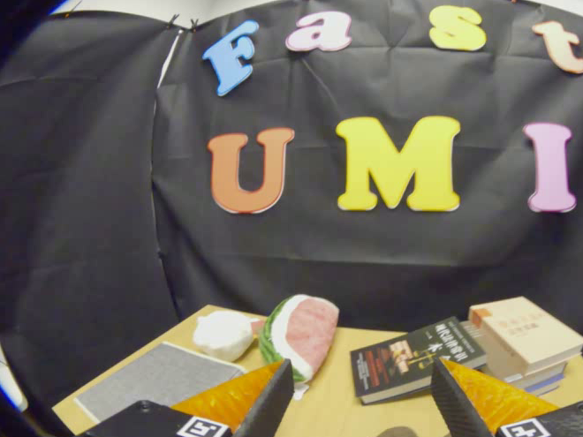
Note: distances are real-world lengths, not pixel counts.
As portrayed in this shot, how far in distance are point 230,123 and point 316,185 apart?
16.70 inches

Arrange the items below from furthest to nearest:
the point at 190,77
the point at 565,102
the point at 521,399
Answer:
the point at 190,77 > the point at 565,102 > the point at 521,399

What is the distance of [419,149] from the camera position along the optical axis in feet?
2.33

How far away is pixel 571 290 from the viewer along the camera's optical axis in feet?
1.70

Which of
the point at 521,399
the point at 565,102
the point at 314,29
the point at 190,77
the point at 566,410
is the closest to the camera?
the point at 566,410

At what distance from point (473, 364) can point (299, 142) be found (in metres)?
0.80

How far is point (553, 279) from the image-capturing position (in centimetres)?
55.2

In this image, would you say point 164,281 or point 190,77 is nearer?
point 190,77

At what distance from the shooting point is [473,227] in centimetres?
65.6

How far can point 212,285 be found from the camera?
1.06 meters

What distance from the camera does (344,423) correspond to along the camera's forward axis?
36.7cm

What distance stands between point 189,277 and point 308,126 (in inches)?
31.47

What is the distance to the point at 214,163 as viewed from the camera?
987 mm

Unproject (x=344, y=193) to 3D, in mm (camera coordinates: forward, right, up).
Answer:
(806, 151, 82)

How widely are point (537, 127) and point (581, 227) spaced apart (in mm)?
377

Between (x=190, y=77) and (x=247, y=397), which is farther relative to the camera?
(x=190, y=77)

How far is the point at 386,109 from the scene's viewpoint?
73.6 cm

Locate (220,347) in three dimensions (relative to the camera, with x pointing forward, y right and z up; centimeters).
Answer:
(57.8, -18.4, -32.5)

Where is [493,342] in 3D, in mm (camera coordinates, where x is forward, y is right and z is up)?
(393, 370, -279)

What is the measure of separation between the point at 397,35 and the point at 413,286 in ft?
3.04

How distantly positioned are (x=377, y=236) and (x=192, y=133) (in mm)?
805

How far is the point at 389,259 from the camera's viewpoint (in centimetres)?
75.9

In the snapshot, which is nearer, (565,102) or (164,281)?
(565,102)
